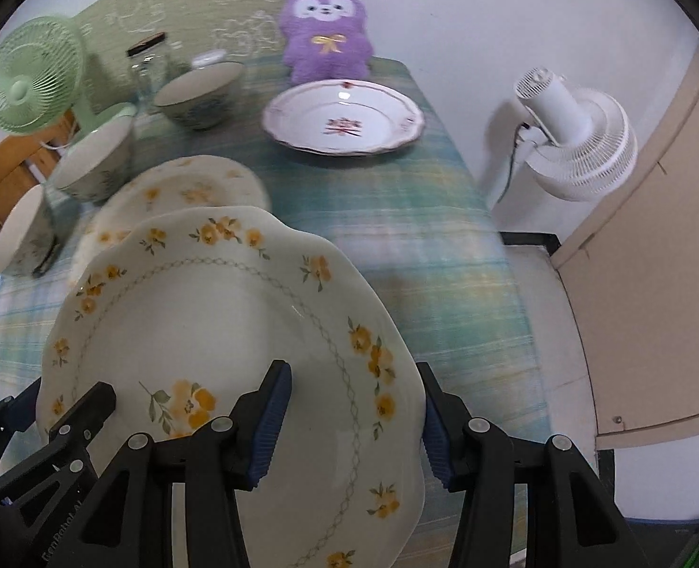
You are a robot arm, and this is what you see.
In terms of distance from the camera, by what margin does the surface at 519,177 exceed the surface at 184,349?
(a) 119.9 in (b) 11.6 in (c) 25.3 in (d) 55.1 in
c

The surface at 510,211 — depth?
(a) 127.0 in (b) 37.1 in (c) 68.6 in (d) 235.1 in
b

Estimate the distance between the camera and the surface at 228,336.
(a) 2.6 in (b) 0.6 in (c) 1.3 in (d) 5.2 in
d

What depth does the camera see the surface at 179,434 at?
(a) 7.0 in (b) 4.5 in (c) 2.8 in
b

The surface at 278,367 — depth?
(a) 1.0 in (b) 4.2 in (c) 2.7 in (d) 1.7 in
b

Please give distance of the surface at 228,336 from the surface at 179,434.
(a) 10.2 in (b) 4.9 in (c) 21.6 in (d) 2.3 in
d

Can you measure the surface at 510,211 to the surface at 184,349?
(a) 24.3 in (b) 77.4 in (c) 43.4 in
c

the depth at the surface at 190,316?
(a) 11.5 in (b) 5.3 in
b

